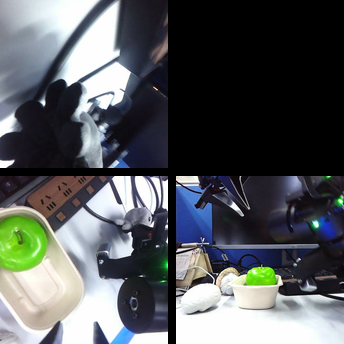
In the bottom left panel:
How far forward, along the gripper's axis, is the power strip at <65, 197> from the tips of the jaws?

about 24.2 centimeters

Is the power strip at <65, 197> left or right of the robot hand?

left

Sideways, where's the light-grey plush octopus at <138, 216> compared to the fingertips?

right: 9.8 centimeters

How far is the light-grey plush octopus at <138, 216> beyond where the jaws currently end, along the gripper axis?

about 26.4 centimeters

